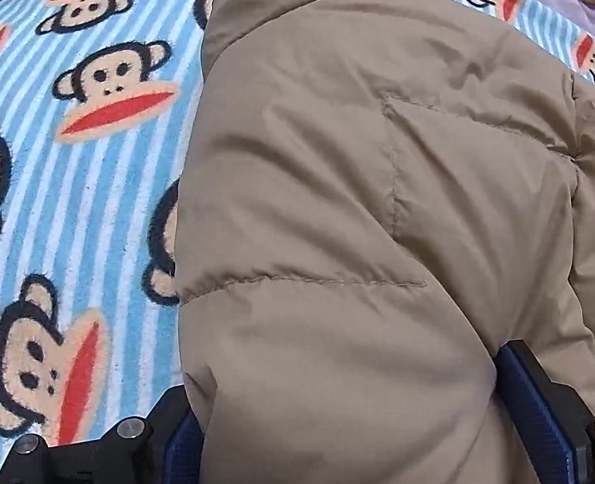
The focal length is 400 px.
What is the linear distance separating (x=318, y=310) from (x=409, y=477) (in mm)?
43

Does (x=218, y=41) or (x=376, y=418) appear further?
(x=218, y=41)

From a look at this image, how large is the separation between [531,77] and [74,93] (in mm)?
234

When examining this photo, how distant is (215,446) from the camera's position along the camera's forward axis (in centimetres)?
8.0

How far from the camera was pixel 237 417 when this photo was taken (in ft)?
0.26

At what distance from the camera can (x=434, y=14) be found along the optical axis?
11.3 centimetres

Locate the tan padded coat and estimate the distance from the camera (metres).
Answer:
(398,219), 0.093 metres

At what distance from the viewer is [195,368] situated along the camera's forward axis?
0.09 meters

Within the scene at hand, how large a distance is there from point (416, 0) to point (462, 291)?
0.10 m

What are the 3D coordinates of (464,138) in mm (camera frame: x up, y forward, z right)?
(28, 98, 44)

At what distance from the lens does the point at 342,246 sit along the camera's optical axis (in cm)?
9.2

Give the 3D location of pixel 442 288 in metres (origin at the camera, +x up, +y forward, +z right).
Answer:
(-0.011, 0.090, 0.034)

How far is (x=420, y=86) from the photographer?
10.3 centimetres

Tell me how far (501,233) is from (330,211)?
4.4 centimetres

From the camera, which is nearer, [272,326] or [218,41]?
[272,326]

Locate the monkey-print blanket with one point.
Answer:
(9, 154)

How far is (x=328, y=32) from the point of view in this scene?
0.366ft

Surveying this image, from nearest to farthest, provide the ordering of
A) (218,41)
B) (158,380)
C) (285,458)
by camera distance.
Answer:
1. (285,458)
2. (218,41)
3. (158,380)

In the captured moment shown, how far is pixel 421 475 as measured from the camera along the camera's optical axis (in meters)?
0.07
